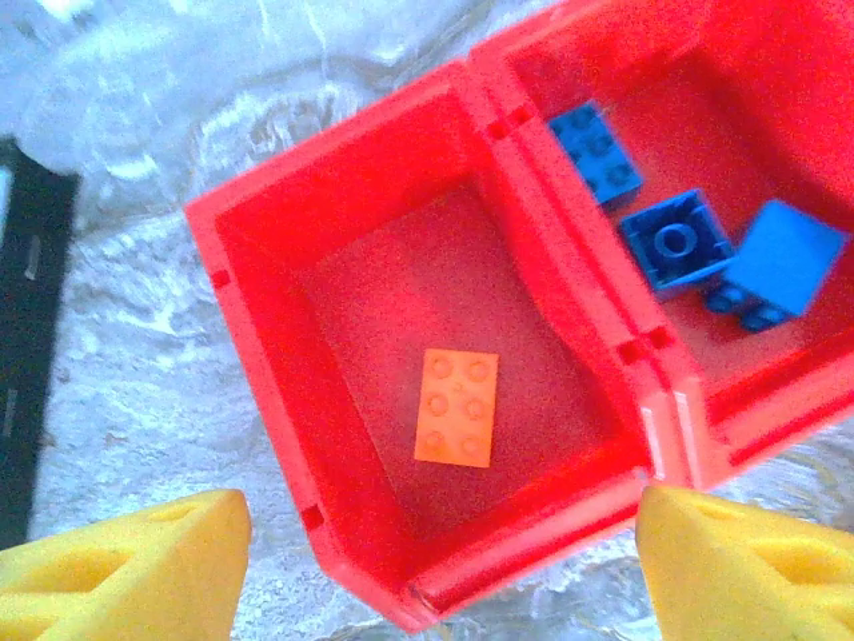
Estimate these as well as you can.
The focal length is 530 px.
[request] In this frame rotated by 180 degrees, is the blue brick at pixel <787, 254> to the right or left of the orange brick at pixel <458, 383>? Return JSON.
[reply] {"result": "left"}
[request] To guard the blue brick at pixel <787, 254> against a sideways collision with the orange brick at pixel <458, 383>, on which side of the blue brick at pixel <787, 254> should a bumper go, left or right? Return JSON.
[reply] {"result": "left"}
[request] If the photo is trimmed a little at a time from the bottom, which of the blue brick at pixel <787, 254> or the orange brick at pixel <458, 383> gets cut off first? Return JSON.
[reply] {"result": "the orange brick"}
